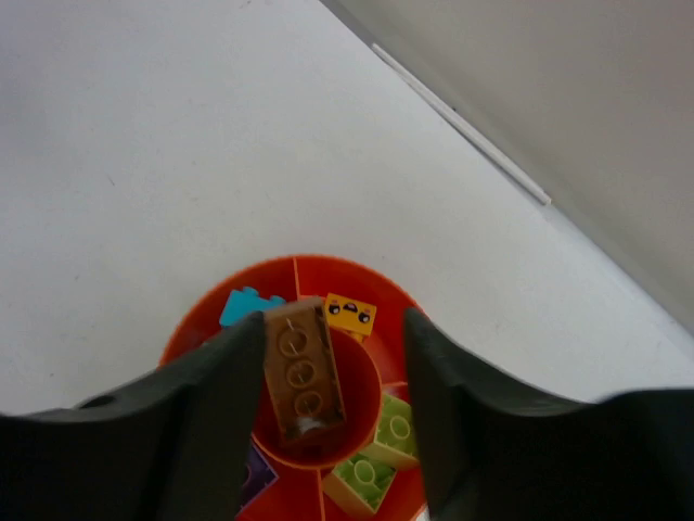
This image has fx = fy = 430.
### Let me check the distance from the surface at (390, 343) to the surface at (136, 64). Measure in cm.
33.5 cm

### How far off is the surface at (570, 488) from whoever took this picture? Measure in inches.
1.7 in

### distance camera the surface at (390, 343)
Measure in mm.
261 mm

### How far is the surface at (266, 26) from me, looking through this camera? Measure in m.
0.417 m

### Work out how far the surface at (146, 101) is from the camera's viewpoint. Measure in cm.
36.7 cm

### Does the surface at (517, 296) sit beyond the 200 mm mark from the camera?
yes

